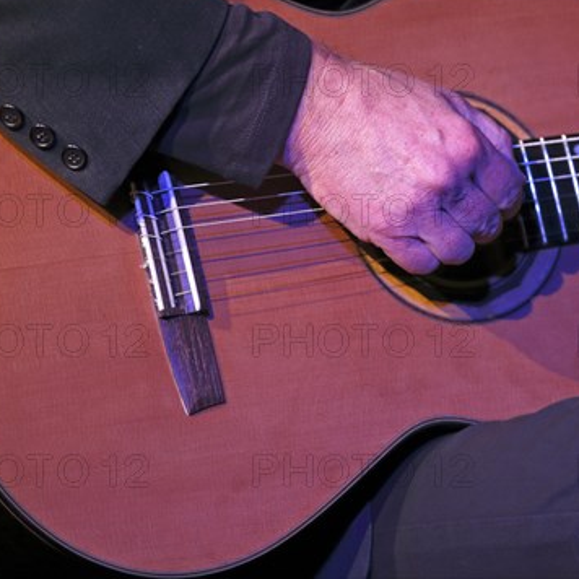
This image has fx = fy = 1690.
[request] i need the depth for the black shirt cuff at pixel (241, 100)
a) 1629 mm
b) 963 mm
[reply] b) 963 mm
